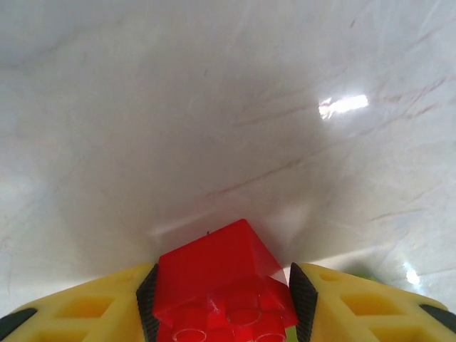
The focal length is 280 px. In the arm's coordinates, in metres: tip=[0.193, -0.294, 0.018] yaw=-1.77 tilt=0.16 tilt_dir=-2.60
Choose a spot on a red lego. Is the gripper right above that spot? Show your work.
Red lego: pixel (222, 291)
Going straight down, the gripper lands at: (226, 277)
Offset right in the image ≈ -0.003 m
Offset up in the image ≈ 0.016 m (as if seen from straight overhead; perspective puts the point's pixel below the landing spot)
Image right, in the arm's axes = (cos(yaw), sin(yaw)) = (cos(-1.77), sin(-1.77)) = (-0.198, -0.980)
Image up, in the arm's axes = (-sin(yaw), cos(yaw)) = (0.980, -0.198)
Move = offset right × image right + offset up × image up = -0.003 × (-0.198, -0.980) + 0.016 × (0.980, -0.198) = (0.016, 0.000) m
Goal = tip + move = (0.193, -0.294) + (0.016, 0.000) = (0.209, -0.294) m
Distance to move = √(0.016² + 0.000²) = 0.016 m
Lined up (within 0.02 m)? 0.016 < 0.02, so yes
